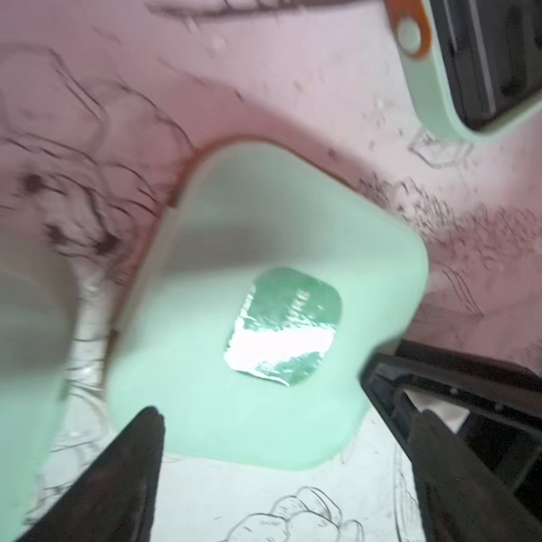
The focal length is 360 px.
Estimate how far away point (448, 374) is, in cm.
14.2
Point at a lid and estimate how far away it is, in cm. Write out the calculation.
Position in the image: (281, 280)
Edge pixels: (195, 455), (331, 177)
Span in the image = sqrt((331 - 195)**2 + (455 - 177)**2) = 309 px
Actual span ~ 10.6 cm
Depth = focal length * actual span / span in the image = 360 * 10.6 / 309 = 12.3 cm
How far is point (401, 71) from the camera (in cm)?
15.6
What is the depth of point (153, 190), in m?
0.130
